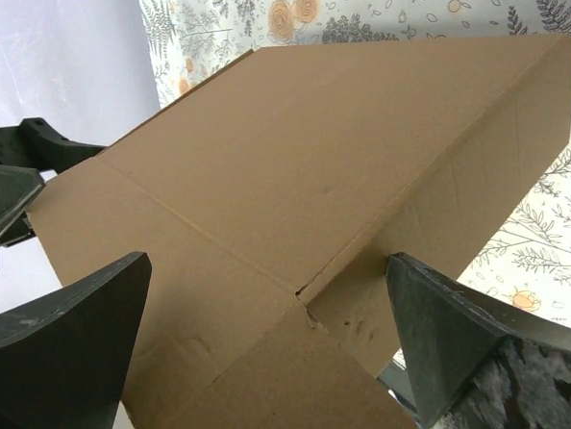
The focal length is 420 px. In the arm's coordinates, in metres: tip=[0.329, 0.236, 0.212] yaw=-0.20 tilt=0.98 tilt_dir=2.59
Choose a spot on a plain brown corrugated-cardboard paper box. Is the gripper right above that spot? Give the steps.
Plain brown corrugated-cardboard paper box: at (348, 153)
Where the gripper would land: (267, 255)
Offset right in the image ≈ -0.021 m (as if seen from straight overhead; perspective puts the point's pixel right of the landing spot)
Offset up in the image ≈ 0.014 m
Image right, in the arm's axes = (cos(yaw), sin(yaw)) = (cos(-0.20), sin(-0.20)) = (0.980, -0.199)
Image up, in the arm's axes = (-sin(yaw), cos(yaw)) = (0.199, 0.980)
Move = offset right * image right + offset up * image up = -0.021 * (0.980, -0.199) + 0.014 * (0.199, 0.980) = (-0.018, 0.018) m
New position = tip + move = (0.329, 0.236) + (-0.018, 0.018) = (0.311, 0.254) m
Distance to move = sqrt((-0.018)^2 + 0.018^2) = 0.025 m
Lined up (within 0.02 m)? 0.025 >= 0.02, so no
